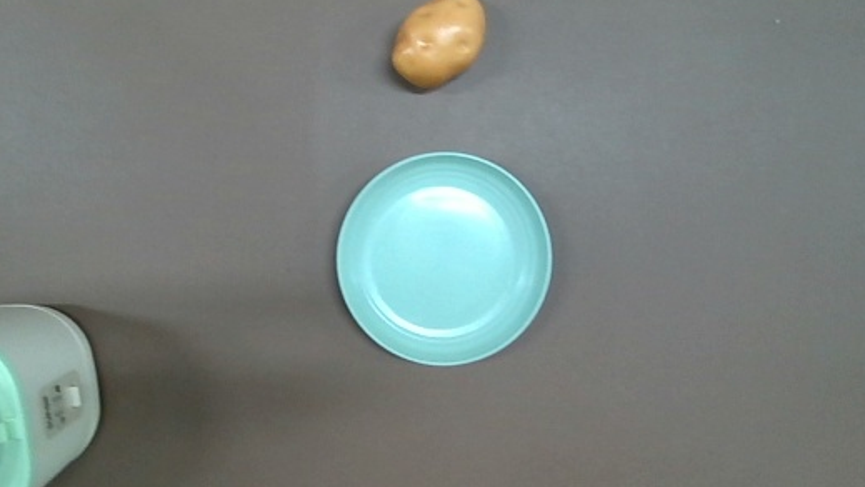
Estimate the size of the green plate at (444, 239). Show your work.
True size ~ 19.8 cm
Edges: (337, 258), (550, 258)
Apparent size = 550 - 337 = 213 px
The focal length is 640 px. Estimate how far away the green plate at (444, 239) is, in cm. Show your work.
Depth = focal length * true size / apparent size = 640 * 19.8 / 213 = 59.5 cm
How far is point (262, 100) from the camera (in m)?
0.60
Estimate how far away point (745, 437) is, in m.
0.65
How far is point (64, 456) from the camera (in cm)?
54.0
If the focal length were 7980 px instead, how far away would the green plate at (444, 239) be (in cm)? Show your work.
Depth = focal length * true size / apparent size = 7980 * 19.8 / 213 = 741.8 cm
